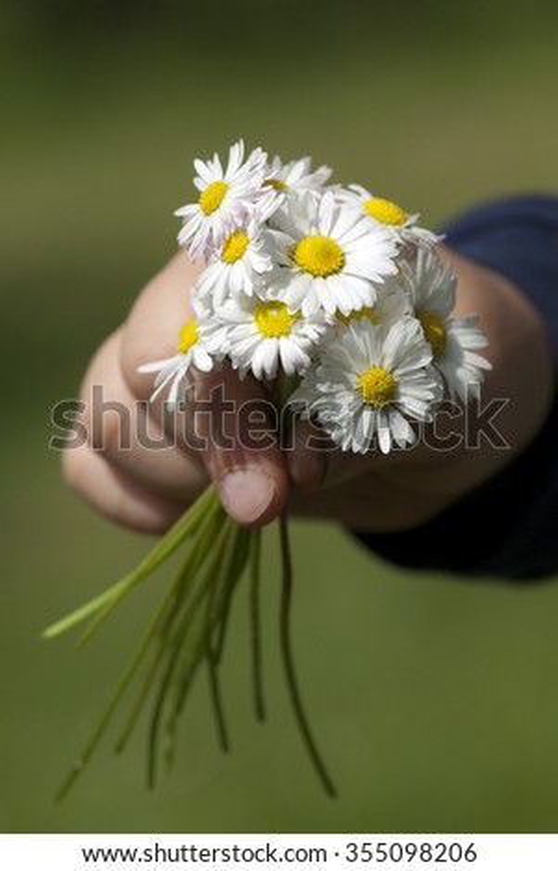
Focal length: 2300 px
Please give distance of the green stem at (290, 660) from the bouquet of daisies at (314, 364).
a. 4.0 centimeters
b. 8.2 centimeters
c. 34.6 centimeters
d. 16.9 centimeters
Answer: b. 8.2 centimeters
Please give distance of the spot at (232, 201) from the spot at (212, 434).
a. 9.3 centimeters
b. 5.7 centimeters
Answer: b. 5.7 centimeters
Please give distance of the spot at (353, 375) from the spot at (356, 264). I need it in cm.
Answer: 2.0 centimeters.
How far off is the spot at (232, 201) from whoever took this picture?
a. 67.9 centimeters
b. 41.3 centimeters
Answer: b. 41.3 centimeters
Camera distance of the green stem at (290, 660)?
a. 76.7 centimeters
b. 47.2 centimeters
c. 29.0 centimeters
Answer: b. 47.2 centimeters
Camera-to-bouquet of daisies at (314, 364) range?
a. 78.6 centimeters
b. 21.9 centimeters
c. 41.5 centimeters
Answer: c. 41.5 centimeters
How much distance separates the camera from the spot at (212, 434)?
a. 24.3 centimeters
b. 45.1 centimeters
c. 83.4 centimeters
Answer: b. 45.1 centimeters
